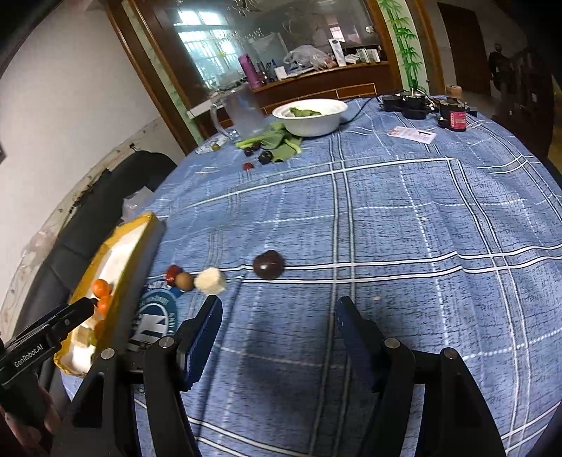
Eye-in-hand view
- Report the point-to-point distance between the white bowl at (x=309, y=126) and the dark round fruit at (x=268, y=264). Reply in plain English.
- Roughly 28.8 centimetres in a straight line.
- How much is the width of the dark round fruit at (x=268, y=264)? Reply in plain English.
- I'd put it at 2.9 centimetres.
